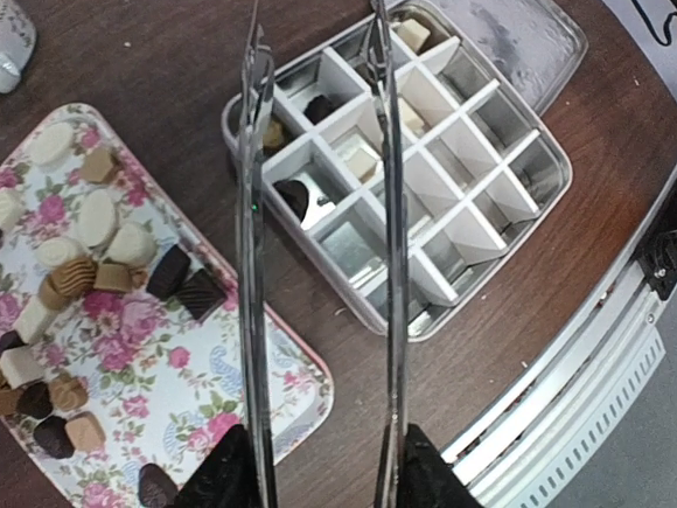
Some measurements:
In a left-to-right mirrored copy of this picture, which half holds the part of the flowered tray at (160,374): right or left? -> Right
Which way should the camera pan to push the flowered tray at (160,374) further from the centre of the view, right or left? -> Right
